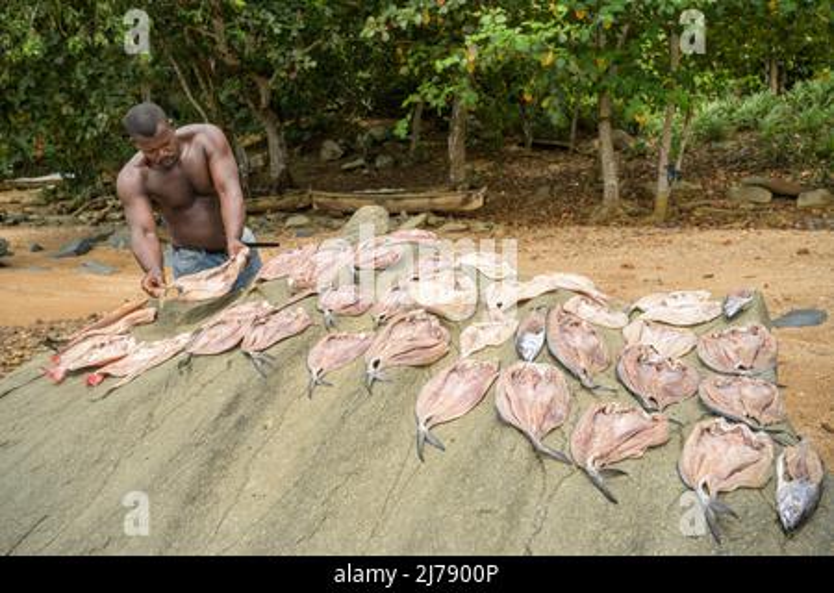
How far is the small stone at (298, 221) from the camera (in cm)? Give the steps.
Edge pixels: (284, 223), (310, 218)
Real span ≈ 30.7 cm
Span in the image = √((310 − 284)² + (223 − 218)²) = 26 px
Focal length ≈ 870 px
Depth = focal length × real span ÷ span in the image = 870 × 30.7 ÷ 26 = 1027.3 cm
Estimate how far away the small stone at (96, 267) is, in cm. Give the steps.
Edge pixels: (80, 263), (116, 272)
Real span ≈ 36.9 cm
Span in the image = √((116 − 80)² + (272 − 263)²) = 37 px
Depth = focal length × real span ÷ span in the image = 870 × 36.9 ÷ 37 = 867.6 cm
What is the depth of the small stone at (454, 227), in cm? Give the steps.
Edge pixels: (437, 228), (469, 225)
Real span ≈ 33.4 cm
Span in the image = √((469 − 437)² + (228 − 225)²) = 32 px
Depth = focal length × real span ÷ span in the image = 870 × 33.4 ÷ 32 = 908.1 cm
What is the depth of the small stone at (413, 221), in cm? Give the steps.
Edge pixels: (399, 227), (427, 218)
Real span ≈ 30.4 cm
Span in the image = √((427 − 399)² + (227 − 218)²) = 29 px
Depth = focal length × real span ÷ span in the image = 870 × 30.4 ÷ 29 = 912.0 cm
